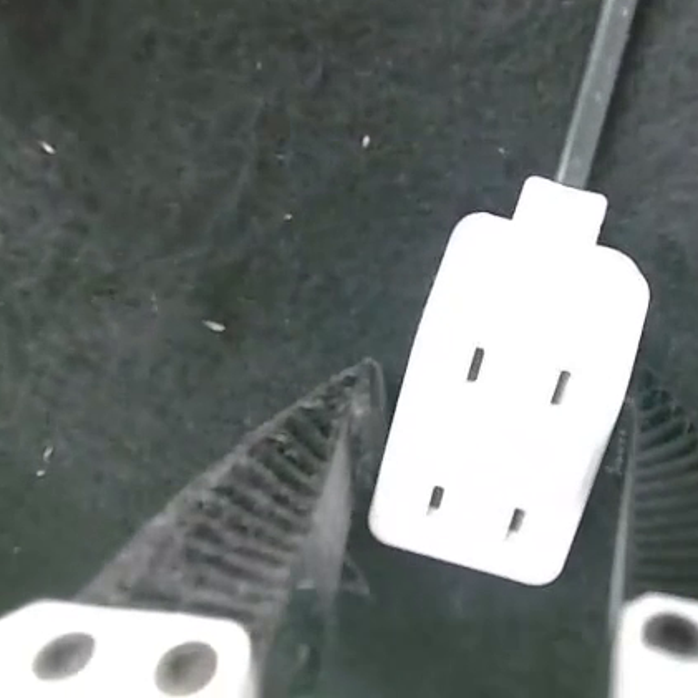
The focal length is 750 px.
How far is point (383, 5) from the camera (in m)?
0.107
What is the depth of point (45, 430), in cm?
13.3
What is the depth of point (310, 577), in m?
0.094
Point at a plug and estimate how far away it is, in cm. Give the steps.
Pixel: (528, 334)
Edges: (414, 347), (621, 406)
Size in the image = √((621 - 414)² + (406 - 347)²) = 215 px
Real size ≈ 2.9 cm
Depth = focal length × real size / size in the image = 750 × 2.9 / 215 = 10.1 cm
